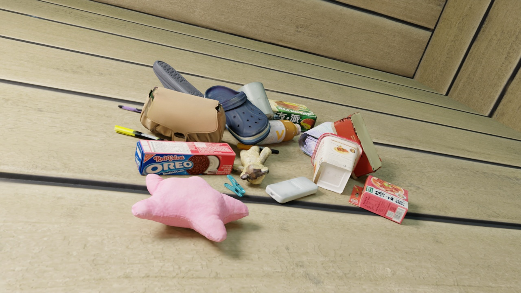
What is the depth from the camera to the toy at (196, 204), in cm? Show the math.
Edges: (145, 181), (248, 213)
True size across the view ≈ 19.0 cm
Size in the image = sqrt((248 - 145)^2 + (213 - 181)^2) = 108 px
Focal length ≈ 370 px
Depth = focal length * true size / size in the image = 370 * 19.0 / 108 = 65.1 cm
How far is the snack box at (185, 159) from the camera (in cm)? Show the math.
Edges: (135, 156), (234, 160)
True size across the view ≈ 21.5 cm
Size in the image = sqrt((234 - 135)^2 + (160 - 156)^2) = 99 px
Depth = focal length * true size / size in the image = 370 * 21.5 / 99 = 80.4 cm
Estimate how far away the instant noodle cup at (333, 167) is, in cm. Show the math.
Edges: (343, 137), (323, 188)
True size across the view ≈ 13.8 cm
Size in the image = sqrt((343 - 323)^2 + (188 - 137)^2) = 55 px
Depth = focal length * true size / size in the image = 370 * 13.8 / 55 = 92.8 cm
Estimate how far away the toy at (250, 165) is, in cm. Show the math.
Edges: (254, 145), (254, 184)
True size across the view ≈ 9.1 cm
Size in the image = 184 - 145 = 39 px
Depth = focal length * true size / size in the image = 370 * 9.1 / 39 = 86.3 cm
